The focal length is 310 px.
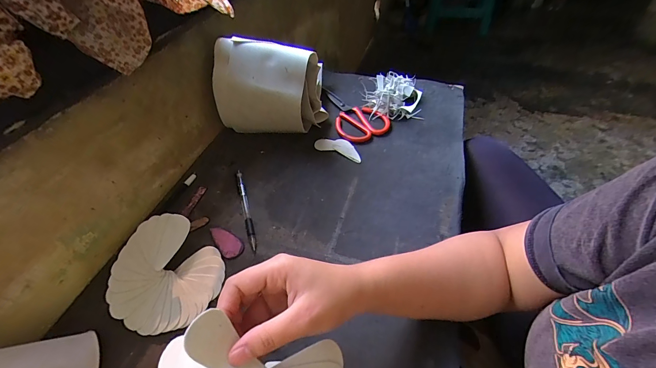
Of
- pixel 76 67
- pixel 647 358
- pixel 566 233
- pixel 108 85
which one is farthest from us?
pixel 108 85

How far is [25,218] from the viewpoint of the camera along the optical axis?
0.329 m

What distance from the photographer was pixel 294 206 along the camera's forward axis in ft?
1.561

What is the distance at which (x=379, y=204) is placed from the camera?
466 millimetres

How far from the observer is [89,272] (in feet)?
1.334

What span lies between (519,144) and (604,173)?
0.921ft

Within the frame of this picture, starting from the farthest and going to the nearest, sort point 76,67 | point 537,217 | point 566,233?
point 76,67
point 537,217
point 566,233

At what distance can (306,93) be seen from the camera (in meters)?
0.537

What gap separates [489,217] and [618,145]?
3.565 ft

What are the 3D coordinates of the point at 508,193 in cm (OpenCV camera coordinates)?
(31.9, 1.6, 55.1)

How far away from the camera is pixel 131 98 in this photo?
42.2 cm

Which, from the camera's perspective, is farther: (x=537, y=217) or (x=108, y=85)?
(x=108, y=85)

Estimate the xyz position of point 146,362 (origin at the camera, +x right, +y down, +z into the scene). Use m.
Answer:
(-0.198, 0.196, 0.341)

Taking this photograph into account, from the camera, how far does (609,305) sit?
0.748 feet

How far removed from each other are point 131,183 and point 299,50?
317 mm

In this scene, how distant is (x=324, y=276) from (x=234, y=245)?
0.741 ft

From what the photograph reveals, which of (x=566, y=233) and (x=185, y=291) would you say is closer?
(x=566, y=233)

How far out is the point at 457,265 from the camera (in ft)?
1.020

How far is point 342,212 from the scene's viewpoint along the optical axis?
1.520 feet

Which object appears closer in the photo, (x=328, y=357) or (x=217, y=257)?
(x=328, y=357)

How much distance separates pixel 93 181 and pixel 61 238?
0.243 ft

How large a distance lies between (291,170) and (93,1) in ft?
1.064

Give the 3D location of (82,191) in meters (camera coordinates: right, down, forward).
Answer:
(-0.300, 0.009, 0.380)
